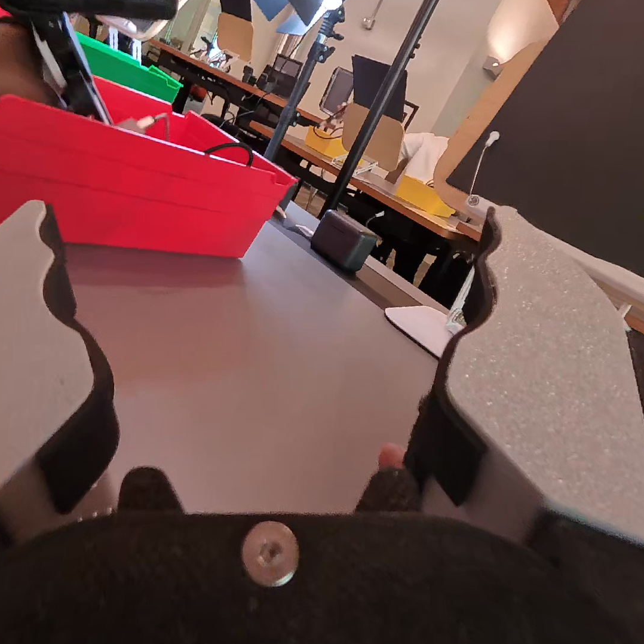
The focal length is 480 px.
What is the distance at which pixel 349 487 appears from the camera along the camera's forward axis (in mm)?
292

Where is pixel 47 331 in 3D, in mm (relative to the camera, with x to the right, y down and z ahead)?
(-46, 1, 78)

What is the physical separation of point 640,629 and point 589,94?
59.7cm

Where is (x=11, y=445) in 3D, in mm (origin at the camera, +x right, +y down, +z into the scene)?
(-42, 16, 64)

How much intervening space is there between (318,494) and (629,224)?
0.405 metres

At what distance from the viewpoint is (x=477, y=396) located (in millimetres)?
78

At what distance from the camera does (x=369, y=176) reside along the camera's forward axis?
2.335 m

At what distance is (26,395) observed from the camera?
0.228ft

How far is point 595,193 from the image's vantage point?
0.500m

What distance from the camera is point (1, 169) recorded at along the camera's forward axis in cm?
27.4

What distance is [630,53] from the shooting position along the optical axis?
0.507 m

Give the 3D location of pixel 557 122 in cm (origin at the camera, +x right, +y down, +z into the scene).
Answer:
(25.7, -22.5, 52.7)

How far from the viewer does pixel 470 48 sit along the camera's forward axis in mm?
4622

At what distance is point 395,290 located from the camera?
27.52 inches
